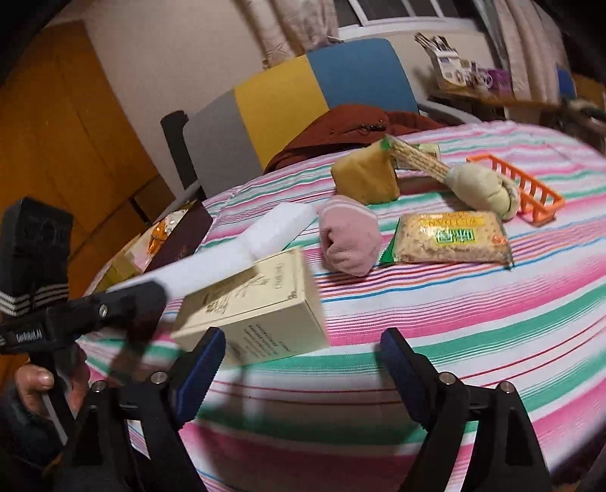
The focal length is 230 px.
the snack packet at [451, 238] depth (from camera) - 147 millimeters
